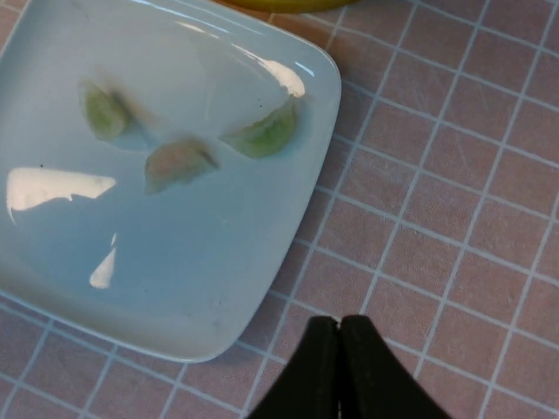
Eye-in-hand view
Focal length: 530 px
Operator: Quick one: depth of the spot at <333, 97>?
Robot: 36 centimeters
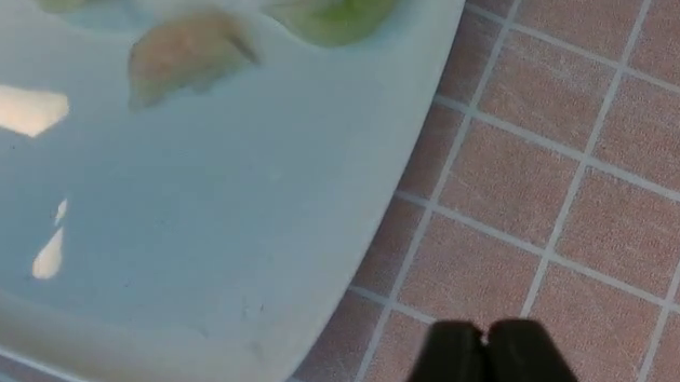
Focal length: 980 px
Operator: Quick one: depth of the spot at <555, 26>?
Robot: 38 centimeters
